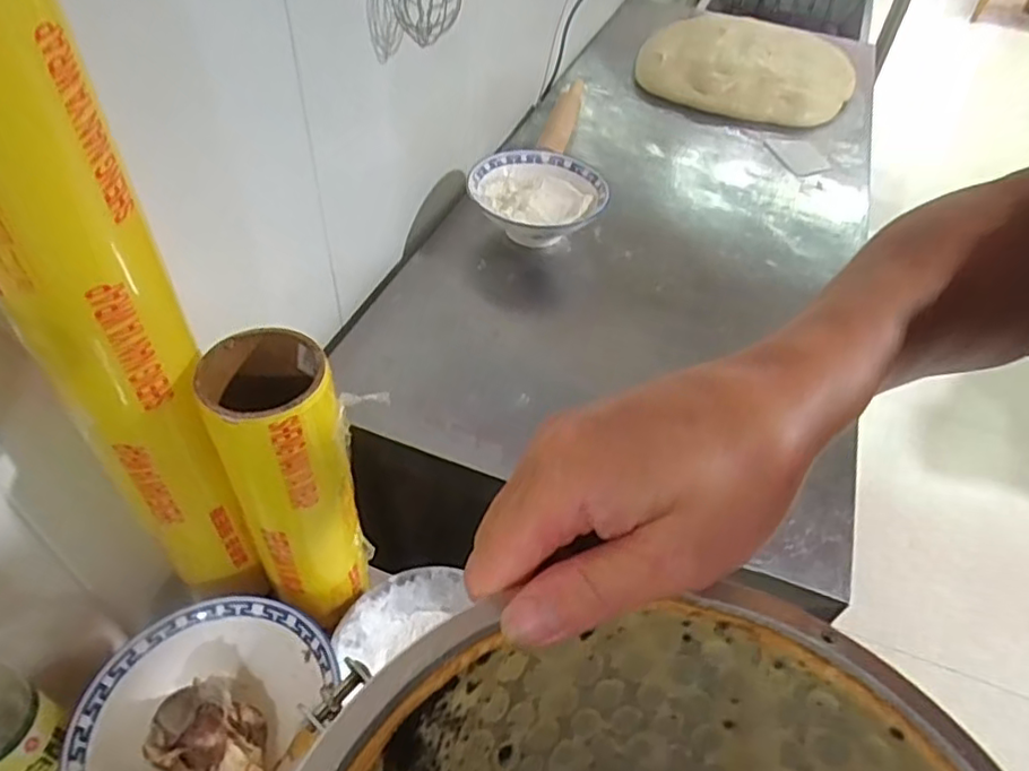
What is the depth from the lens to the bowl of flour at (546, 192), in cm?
97.5
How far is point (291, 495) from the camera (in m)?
0.515
